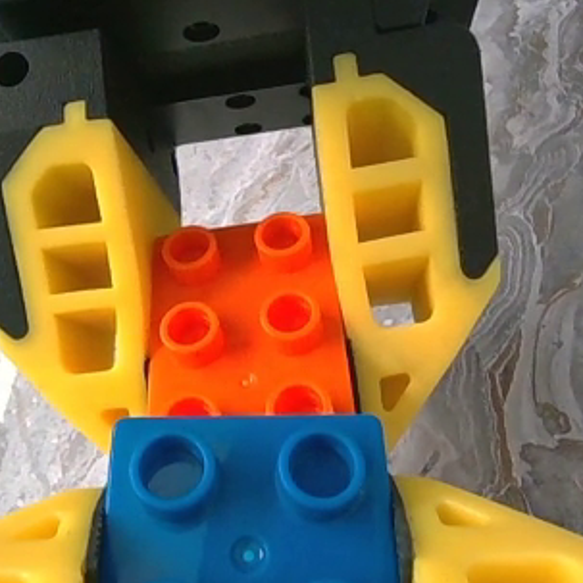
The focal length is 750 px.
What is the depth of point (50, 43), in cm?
12.3
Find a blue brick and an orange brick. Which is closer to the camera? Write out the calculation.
Blue brick: pixel (249, 580), depth ~ 7.4 cm
Orange brick: pixel (245, 314), depth ~ 12.2 cm
Depths: 7.4 < 12.2
Answer: blue brick
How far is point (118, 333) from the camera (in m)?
0.122
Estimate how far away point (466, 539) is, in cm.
7.4
